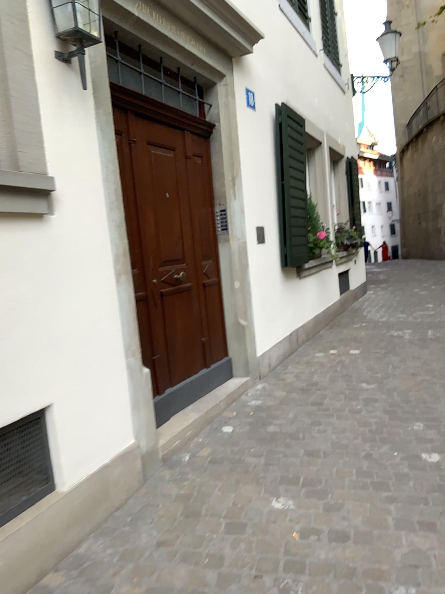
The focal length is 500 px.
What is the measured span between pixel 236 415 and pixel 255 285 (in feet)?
3.88

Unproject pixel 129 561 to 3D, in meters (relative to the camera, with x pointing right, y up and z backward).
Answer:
(-0.35, -1.03, -1.88)

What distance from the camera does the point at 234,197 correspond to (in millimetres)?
3900

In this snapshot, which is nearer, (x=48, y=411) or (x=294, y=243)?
(x=48, y=411)

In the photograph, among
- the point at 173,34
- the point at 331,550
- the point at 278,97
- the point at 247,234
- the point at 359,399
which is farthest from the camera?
the point at 278,97

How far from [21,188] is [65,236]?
0.98 feet

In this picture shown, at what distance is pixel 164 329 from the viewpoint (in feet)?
10.4

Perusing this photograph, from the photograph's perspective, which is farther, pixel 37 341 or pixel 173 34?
pixel 173 34

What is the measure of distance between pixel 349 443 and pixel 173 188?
195 cm

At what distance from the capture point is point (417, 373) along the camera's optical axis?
3984mm

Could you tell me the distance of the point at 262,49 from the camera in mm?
4391

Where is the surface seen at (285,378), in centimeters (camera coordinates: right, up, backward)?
(52, -71, -404)

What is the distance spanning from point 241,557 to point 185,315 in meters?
1.80

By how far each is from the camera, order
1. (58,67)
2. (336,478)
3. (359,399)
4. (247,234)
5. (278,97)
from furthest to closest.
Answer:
1. (278,97)
2. (247,234)
3. (359,399)
4. (336,478)
5. (58,67)

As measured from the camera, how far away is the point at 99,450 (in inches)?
89.4

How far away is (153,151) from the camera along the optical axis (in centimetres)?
313

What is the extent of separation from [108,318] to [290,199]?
292 cm

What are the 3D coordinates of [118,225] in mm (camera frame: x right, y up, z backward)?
(-516, 327, -2488)

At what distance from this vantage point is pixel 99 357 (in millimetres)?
2307

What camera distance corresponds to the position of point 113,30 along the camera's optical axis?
8.73 feet

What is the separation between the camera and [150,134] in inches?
122

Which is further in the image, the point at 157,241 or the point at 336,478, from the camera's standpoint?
the point at 157,241

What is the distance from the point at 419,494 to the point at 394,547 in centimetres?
42
